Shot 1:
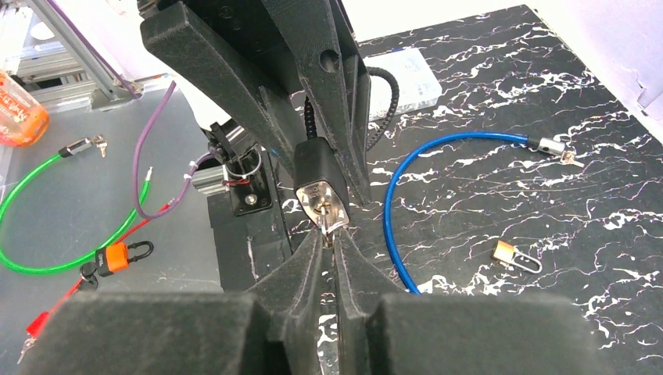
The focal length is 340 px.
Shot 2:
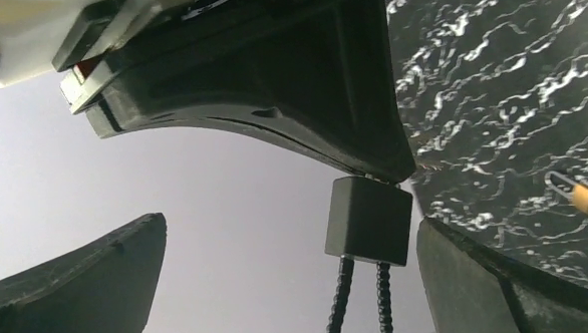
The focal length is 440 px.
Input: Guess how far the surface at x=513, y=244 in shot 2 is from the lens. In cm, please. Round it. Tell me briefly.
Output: Estimated at 66 centimetres.
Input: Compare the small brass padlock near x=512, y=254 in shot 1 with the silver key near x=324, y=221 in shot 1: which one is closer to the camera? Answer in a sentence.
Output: Pretty sure it's the silver key.
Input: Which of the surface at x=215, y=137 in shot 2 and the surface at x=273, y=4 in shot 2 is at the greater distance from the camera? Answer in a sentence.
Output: That would be the surface at x=215, y=137 in shot 2.
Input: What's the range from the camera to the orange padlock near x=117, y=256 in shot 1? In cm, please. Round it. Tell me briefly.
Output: 54 centimetres or so.
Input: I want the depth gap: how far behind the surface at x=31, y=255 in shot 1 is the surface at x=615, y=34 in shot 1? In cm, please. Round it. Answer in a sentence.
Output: The surface at x=615, y=34 in shot 1 is 10 centimetres farther back.
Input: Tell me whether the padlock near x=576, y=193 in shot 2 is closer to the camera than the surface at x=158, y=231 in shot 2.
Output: No.
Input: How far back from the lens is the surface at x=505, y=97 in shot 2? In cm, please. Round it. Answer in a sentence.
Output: It's 62 centimetres away.
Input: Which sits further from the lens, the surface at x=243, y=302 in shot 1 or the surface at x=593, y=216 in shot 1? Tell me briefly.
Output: Farther: the surface at x=593, y=216 in shot 1
